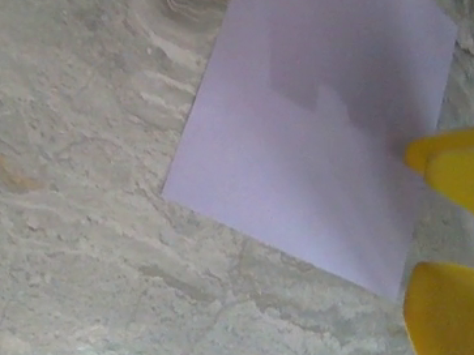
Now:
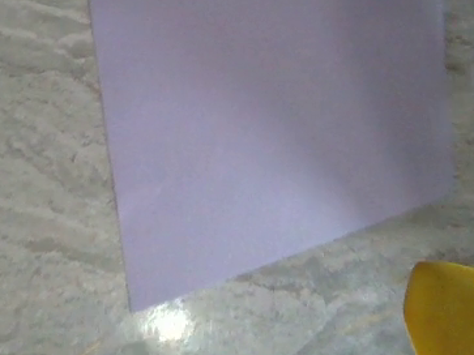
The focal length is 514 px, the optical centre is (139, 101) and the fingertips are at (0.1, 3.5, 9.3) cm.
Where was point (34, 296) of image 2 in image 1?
[140, 313]
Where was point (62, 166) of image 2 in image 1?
[170, 206]
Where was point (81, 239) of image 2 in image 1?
[177, 268]
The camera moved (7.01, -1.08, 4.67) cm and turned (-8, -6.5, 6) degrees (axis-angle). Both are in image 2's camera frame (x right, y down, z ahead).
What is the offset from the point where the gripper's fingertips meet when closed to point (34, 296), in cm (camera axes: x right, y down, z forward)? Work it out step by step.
Match in image 1: (140, 313)
Lens distortion: small
Without the rotation = (140, 313) rotated by (8, 6.5, -6) degrees = (215, 230)
Disparity in x = 215 - 34 = 181 px
Pixels from centre = 215 - 139 = 76 px
Depth = (focal length · move right - pixels from centre · move ahead) / disparity = (514 · 7.01 - 76 · 4.67) / 181 = (3603.14 - 354.92) / 181 = 3248.22 / 181 = 17.9 cm
Right of the camera = (x - centre x) · depth / focal length = (34 - 139) · 17.9 / 514 = -3.7 cm
Down from the camera = (y - centre y) · depth / focal length = (296 - 101) · 17.9 / 514 = 6.8 cm
From the fingertips = (right, down, depth) - fingertips = (-3.7, 6.8, 17.9) - (0.1, 3.5, 9.3) = (-3.8, 3.3, 8.6) cm
If I closed now, would that point be between the fingertips? no
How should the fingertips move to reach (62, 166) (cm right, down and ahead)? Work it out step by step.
Match in image 1: (170, 206)
Lens distortion: small
Without the rotation = (170, 206) rotated by (8, 6.5, -6) degrees = (235, 127)
Disparity in x = 235 - 62 = 173 px
Pixels from centre = 235 - 139 = 96 px
Depth = (focal length · move right - pixels from centre · move ahead) / disparity = (514 · 7.01 - 96 · 4.67) / 173 = (3603.14 - 448.32) / 173 = 3154.82 / 173 = 18.2 cm
Right of the camera = (x - centre x) · depth / focal length = (62 - 139) · 18.2 / 514 = -2.7 cm
Down from the camera = (y - centre y) · depth / focal length = (166 - 101) · 18.2 / 514 = 2.3 cm
From the fingertips = (right, down, depth) - fingertips = (-2.7, 2.3, 18.2) - (0.1, 3.5, 9.3) = (-2.8, -1.2, 8.9) cm
If I closed now, would that point be between the fingertips? no
